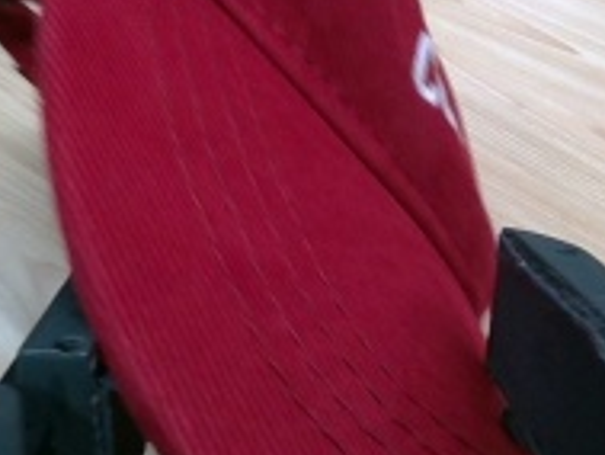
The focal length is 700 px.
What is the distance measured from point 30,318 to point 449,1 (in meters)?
0.284

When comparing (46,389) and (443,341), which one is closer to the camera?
(46,389)

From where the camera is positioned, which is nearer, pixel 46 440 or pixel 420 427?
pixel 46 440

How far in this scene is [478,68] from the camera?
34.9 centimetres

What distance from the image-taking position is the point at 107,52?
8.4 centimetres

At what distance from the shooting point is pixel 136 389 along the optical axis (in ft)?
0.238

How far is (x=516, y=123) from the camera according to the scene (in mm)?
323

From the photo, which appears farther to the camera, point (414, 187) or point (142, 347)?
point (414, 187)

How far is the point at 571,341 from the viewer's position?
8.3cm

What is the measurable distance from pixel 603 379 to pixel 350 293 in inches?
1.28

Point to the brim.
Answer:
(264, 174)

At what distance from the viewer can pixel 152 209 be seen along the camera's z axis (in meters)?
0.081

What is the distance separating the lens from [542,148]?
311 mm

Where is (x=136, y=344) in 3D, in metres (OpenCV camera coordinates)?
(-0.018, 0.013, 0.074)

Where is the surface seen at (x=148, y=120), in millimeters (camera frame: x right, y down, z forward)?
(-19, -13, 85)

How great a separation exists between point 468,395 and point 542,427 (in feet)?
0.040

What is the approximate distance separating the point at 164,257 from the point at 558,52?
0.334 meters

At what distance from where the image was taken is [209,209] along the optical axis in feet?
0.282
